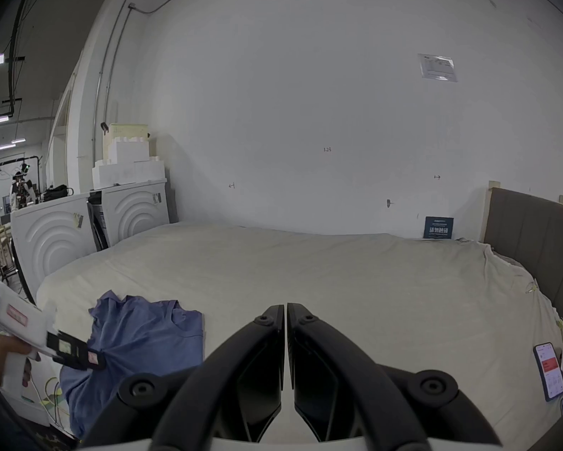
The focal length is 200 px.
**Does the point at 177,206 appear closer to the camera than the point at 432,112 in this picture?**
Nope

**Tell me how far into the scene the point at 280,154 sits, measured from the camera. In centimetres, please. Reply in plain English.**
114.5 centimeters.

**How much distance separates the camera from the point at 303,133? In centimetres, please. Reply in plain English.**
About 105.9 centimeters.

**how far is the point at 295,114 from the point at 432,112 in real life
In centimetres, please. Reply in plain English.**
~77.6 centimeters

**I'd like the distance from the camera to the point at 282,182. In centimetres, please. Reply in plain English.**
118.6 centimeters, roughly.

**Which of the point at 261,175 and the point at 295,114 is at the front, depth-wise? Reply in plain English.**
The closer one is the point at 295,114.

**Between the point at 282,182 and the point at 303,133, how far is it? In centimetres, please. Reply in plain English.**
Approximately 31.5 centimeters.

